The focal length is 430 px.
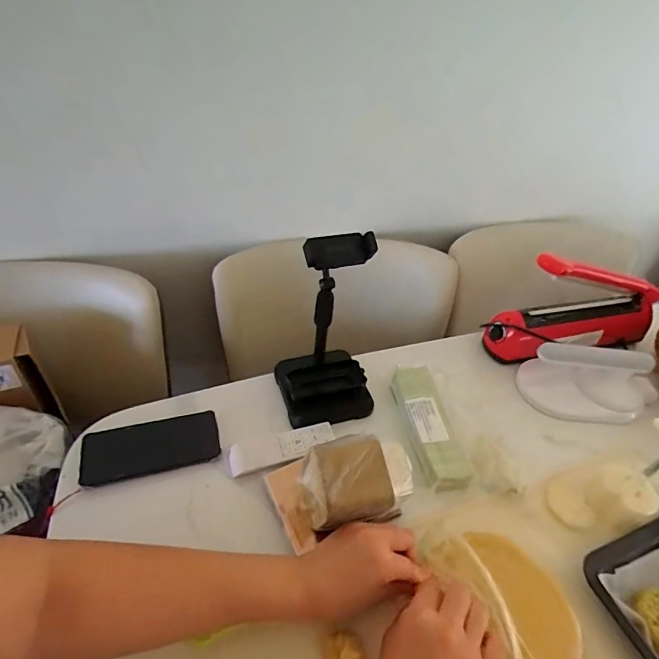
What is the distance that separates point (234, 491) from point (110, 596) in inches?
7.45

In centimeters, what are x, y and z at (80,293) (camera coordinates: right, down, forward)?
(-37.6, -5.5, 65.0)

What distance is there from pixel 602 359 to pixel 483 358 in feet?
0.560

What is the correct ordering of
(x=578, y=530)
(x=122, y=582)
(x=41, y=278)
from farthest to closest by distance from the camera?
(x=41, y=278) → (x=578, y=530) → (x=122, y=582)

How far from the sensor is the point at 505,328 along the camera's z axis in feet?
2.297

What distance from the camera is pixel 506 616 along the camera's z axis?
0.406 meters

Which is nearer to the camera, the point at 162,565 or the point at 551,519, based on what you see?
the point at 162,565

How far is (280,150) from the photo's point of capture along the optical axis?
0.484 m

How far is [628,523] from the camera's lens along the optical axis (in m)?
0.501

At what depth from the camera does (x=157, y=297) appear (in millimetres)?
665

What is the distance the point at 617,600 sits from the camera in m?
0.444

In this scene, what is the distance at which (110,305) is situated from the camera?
658 millimetres

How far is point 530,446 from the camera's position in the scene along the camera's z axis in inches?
23.53

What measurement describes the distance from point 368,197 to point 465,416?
1.192 ft

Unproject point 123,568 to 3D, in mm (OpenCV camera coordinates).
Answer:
(-169, 197, 354)

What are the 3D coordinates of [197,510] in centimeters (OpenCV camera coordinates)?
(-15.5, 21.2, 50.5)

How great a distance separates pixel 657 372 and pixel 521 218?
0.377 m

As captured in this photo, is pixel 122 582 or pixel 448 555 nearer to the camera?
pixel 122 582

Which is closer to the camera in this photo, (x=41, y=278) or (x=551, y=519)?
(x=551, y=519)

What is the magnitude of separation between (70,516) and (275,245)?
49.1 cm

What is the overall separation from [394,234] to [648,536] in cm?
59.5

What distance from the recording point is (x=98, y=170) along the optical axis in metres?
0.502

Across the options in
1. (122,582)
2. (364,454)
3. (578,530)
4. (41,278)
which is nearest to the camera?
(122,582)
